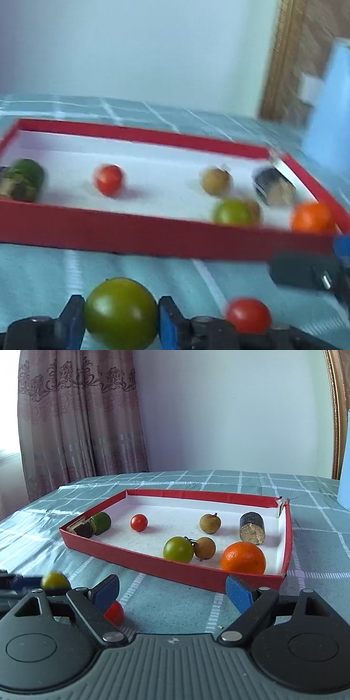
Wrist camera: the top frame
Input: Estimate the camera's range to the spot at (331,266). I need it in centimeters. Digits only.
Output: 14.9
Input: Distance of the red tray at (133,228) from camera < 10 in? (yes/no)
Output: Yes
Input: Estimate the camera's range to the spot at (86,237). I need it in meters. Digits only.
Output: 0.217
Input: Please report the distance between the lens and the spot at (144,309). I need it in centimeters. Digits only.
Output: 13.2
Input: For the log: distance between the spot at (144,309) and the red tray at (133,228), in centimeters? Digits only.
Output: 8.9
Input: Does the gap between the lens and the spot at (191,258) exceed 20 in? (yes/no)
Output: No
